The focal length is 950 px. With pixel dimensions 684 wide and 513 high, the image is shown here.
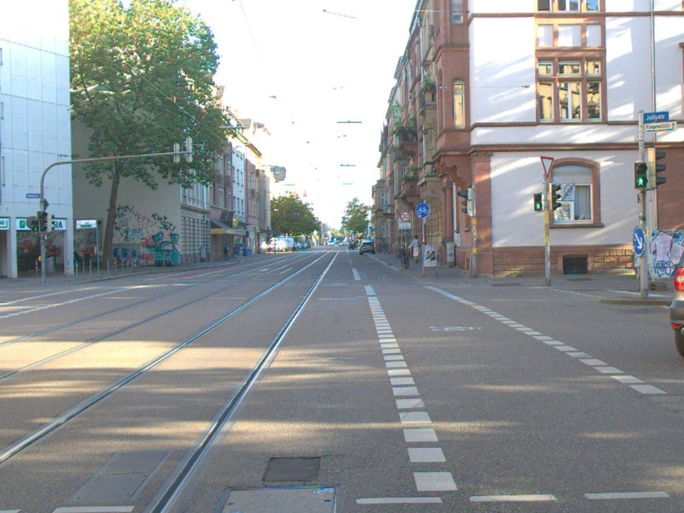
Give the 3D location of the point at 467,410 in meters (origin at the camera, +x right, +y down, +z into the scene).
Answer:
(1.09, 1.28, 8.23)

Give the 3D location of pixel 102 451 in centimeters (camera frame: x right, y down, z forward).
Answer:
(-176, 137, 717)

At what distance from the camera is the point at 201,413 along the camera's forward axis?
345 inches

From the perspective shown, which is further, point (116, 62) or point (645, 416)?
point (116, 62)

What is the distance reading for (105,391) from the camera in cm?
1049

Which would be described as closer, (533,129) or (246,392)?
(246,392)

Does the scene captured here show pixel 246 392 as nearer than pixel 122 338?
Yes

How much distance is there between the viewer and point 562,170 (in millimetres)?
36415

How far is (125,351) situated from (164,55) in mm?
52200

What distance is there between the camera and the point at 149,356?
44.2 feet

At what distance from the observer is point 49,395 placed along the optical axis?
1013 cm

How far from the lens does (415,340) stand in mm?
13957

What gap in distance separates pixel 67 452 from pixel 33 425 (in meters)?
1.37

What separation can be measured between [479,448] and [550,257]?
81.7 feet

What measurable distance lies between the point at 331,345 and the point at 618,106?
2577cm

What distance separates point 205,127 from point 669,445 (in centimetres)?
5787

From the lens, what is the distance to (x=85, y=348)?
15061 millimetres

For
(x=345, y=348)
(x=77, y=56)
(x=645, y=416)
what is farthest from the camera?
(x=77, y=56)

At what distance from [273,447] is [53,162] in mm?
51685

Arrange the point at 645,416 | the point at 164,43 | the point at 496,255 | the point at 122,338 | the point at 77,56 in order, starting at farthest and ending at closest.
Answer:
1. the point at 164,43
2. the point at 77,56
3. the point at 496,255
4. the point at 122,338
5. the point at 645,416

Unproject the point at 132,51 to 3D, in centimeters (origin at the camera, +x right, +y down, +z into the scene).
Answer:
(-1424, -1335, 6573)

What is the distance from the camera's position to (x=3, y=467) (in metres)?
6.95

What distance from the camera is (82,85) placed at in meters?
63.5
